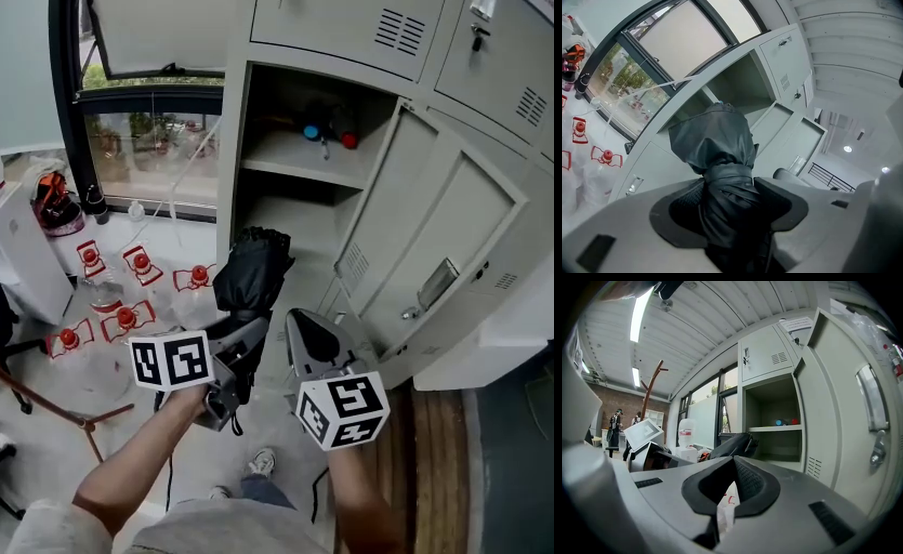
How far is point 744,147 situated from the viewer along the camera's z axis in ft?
0.371

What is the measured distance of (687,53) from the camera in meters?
0.734

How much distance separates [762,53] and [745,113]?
0.993ft

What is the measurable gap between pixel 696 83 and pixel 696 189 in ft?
0.812

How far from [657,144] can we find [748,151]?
265 millimetres

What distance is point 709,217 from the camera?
7.6 cm

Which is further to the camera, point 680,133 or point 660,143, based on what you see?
point 660,143

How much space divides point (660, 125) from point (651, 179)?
0.205 meters

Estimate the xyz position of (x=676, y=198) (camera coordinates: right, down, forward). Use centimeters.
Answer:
(-4.3, 5.0, 6.0)

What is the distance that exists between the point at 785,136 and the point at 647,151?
46.8 cm

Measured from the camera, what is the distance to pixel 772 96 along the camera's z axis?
39.9 cm

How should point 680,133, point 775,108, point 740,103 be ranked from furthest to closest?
1. point 740,103
2. point 775,108
3. point 680,133

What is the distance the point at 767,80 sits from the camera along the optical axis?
13.56 inches

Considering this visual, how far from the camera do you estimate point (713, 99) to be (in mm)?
319

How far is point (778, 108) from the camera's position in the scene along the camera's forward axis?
40.2cm

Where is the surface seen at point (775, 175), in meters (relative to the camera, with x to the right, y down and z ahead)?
(0.062, 0.057, 0.126)

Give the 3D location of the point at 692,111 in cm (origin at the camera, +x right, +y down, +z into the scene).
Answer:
(-28.4, -17.5, 62.4)

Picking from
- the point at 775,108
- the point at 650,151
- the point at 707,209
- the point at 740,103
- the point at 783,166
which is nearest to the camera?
the point at 707,209

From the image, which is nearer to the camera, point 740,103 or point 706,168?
point 706,168

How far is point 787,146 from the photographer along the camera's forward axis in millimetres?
328

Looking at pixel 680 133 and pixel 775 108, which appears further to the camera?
pixel 775 108

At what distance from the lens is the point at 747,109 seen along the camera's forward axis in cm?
52.9

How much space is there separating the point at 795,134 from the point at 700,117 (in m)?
0.363
